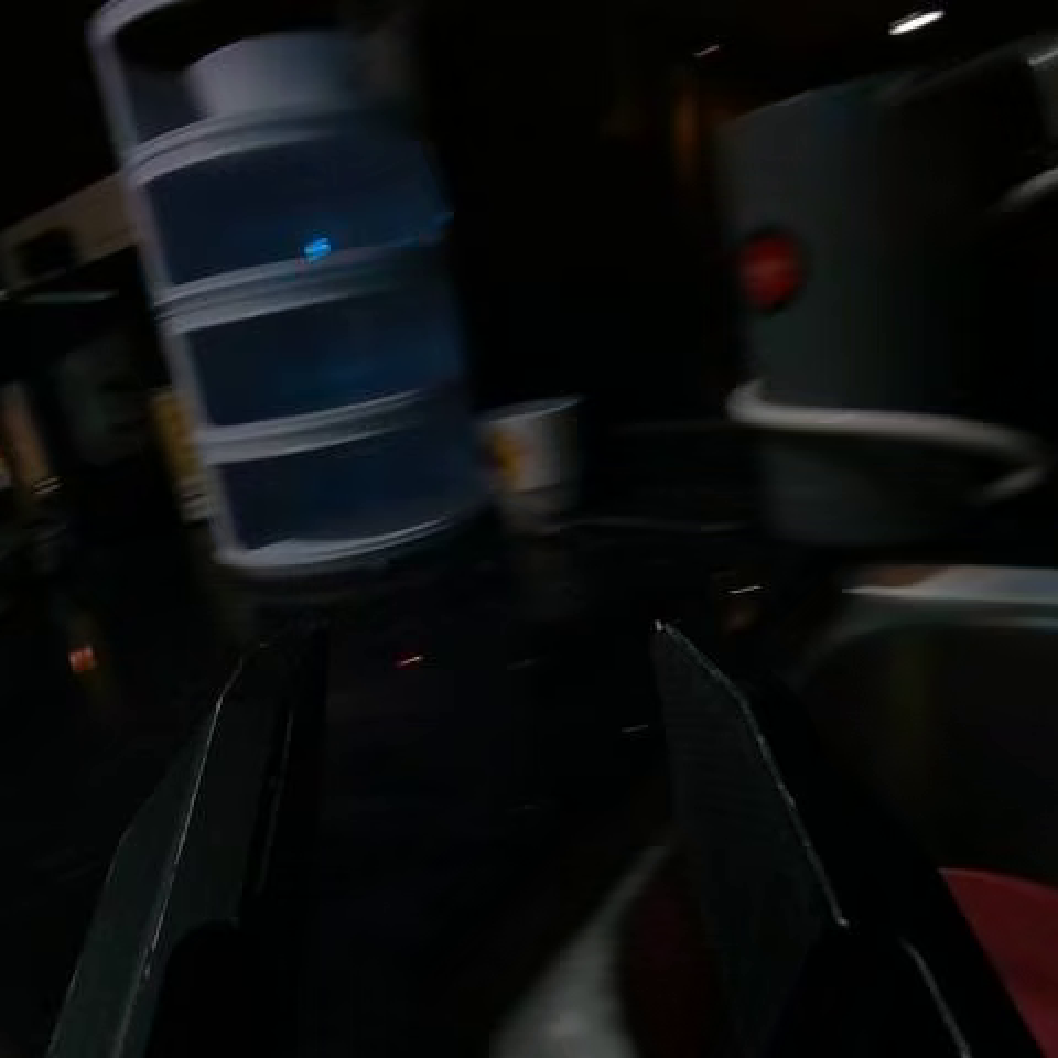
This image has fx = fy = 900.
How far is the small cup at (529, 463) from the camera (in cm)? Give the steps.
Real size ~ 6.6 cm
Endpoints: (490, 463), (578, 463)
Size in pixels = 578 - 490 = 88 px
Depth = focal length * real size / size in pixels = 900 * 6.6 / 88 = 67.5 cm
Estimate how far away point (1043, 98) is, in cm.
40.8
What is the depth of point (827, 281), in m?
0.450
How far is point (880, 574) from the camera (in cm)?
48.3
